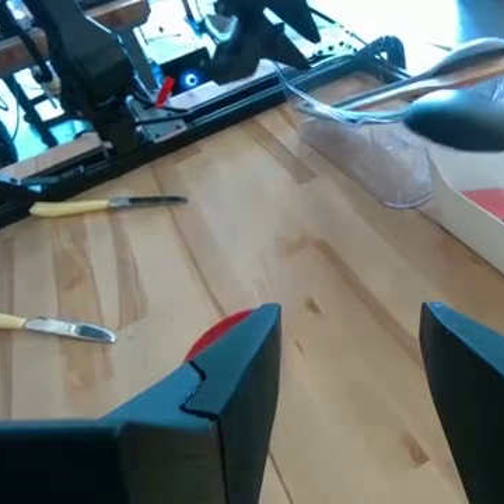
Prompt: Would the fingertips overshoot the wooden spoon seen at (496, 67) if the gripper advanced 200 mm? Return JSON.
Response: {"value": false}

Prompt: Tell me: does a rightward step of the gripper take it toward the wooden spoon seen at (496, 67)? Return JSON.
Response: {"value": true}

